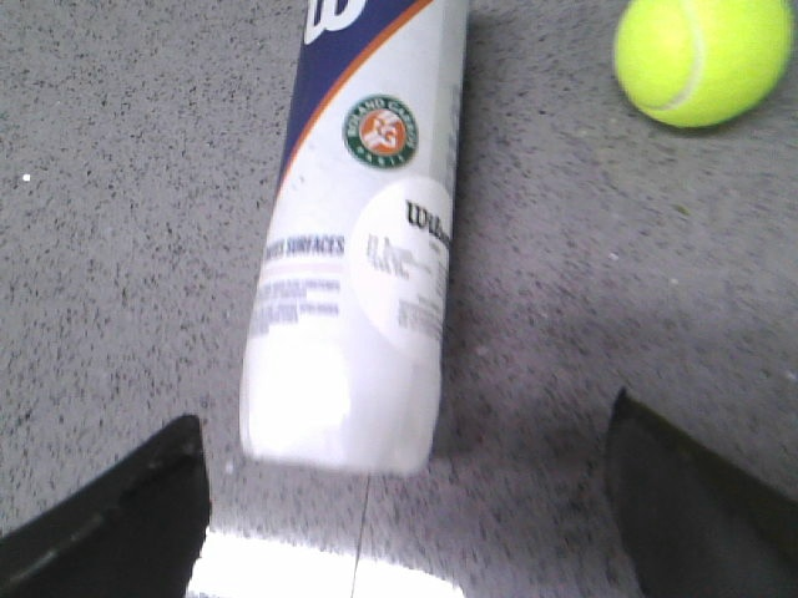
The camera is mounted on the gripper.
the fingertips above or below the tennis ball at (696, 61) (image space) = Below.
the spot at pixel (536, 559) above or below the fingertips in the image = Below.
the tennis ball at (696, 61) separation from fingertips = 8.0 in.
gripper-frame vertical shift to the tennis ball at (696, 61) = Up: 2.7 in.
